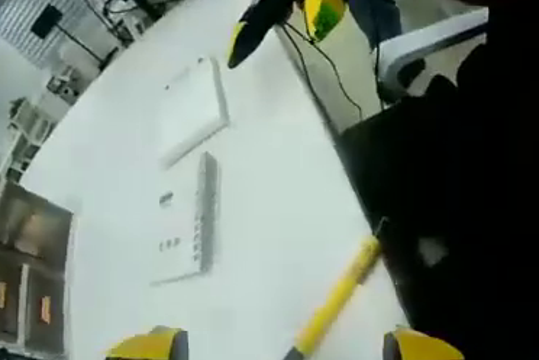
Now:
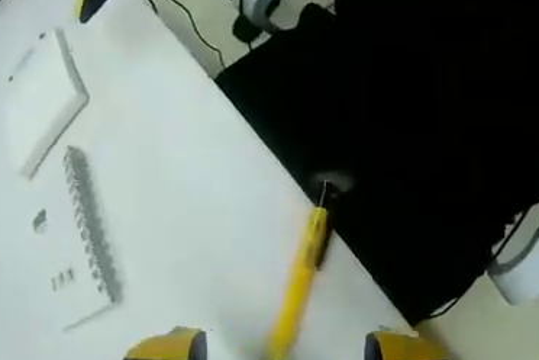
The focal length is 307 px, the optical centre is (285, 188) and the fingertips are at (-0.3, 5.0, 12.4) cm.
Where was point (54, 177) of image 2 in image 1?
[187, 172]
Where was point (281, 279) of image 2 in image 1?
[331, 286]
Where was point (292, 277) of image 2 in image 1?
[337, 285]
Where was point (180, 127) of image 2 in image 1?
[294, 160]
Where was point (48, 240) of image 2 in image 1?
[167, 214]
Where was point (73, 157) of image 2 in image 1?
[207, 161]
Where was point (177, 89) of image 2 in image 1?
[298, 132]
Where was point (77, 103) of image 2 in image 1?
[219, 123]
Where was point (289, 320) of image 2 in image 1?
[324, 316]
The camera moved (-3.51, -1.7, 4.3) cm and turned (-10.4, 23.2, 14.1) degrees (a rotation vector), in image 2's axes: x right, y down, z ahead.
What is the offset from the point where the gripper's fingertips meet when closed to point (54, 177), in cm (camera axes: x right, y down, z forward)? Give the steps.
Match in image 1: (187, 172)
Lens distortion: too large to triangulate
Estimated depth ≈ 16.9 cm
Right of the camera ≈ -16.2 cm
Down from the camera ≈ -0.8 cm
From the fingertips = (right, down, depth) - fingertips = (-16.2, -0.8, 16.9) - (-0.3, 5.0, 12.4) = (-15.9, -5.8, 4.5) cm
Would the fingertips close on that exact spot? no
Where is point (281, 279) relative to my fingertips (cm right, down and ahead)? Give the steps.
Match in image 1: (331, 286)
Lens distortion: small
Without the rotation = (331, 286) rotated by (10.4, -23.2, -14.1) degrees = (222, 229)
Shift in x = 222 - 281 = -59 px
Pixels from centre = 222 - 285 = -63 px
Depth = (focal length × move right - pixels from centre × move ahead) / shift = (307 × (-3.51) - (-63) × 4.3) / (-59) = (-1077.57 - (-270.9)) / (-59) = -806.67 / (-59) = 13.7 cm
Right of the camera = (x - centre x) × depth / focal length = (281 - 285) × 13.7 / 307 = -0.2 cm
Down from the camera = (y - centre y) × depth / focal length = (279 - 188) × 13.7 / 307 = 4.1 cm
From the fingertips = (right, down, depth) - fingertips = (-0.2, 4.1, 13.7) - (-0.3, 5.0, 12.4) = (0.1, -0.9, 1.3) cm
Would the fingertips close on that exact spot? maybe
